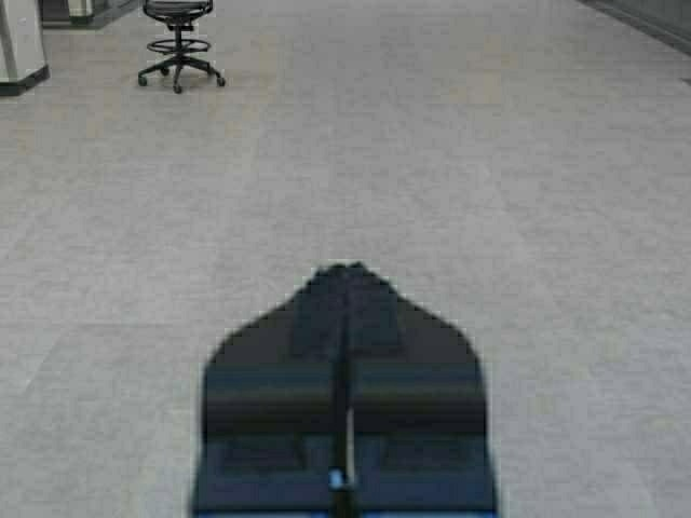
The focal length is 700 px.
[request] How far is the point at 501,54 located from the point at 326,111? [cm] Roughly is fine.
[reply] 234 centimeters
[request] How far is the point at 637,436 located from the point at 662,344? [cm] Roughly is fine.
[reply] 47 centimeters
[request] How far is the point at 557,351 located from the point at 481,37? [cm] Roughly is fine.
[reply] 525 centimeters
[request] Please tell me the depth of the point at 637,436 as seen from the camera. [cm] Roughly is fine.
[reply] 181 centimeters
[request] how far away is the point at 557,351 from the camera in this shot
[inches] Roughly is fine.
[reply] 84 inches
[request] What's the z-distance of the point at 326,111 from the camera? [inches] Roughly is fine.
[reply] 173 inches
